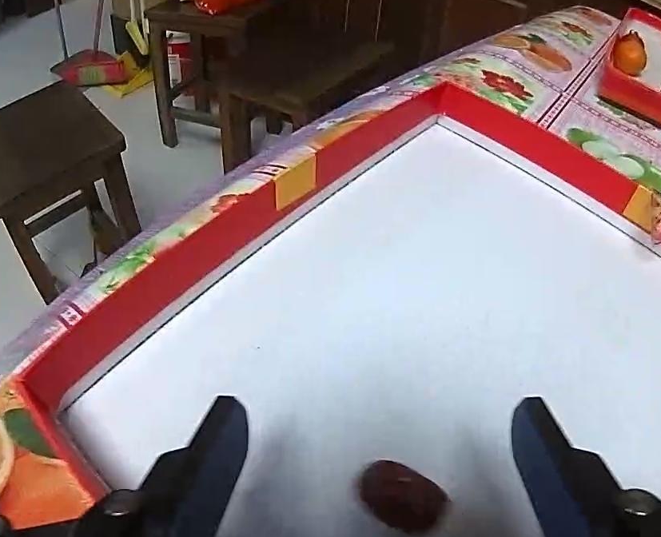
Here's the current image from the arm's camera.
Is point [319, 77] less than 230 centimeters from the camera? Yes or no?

Yes

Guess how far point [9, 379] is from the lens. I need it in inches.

6

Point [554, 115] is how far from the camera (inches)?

13

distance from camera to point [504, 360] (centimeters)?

18

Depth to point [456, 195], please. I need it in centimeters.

24

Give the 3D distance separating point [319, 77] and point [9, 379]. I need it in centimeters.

99

